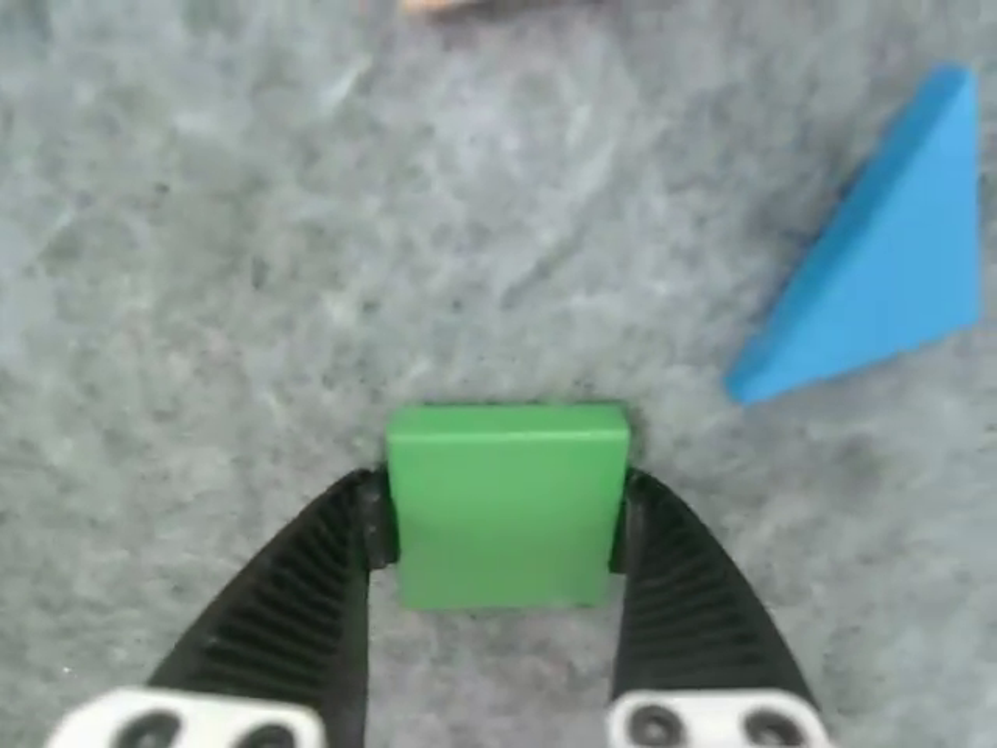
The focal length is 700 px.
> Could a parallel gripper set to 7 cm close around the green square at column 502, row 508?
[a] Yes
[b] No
[a]
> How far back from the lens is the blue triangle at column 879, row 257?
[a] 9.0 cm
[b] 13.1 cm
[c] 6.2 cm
[a]
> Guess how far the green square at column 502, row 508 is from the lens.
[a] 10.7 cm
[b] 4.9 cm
[a]
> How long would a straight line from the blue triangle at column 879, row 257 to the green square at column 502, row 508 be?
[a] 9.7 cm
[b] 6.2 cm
[b]
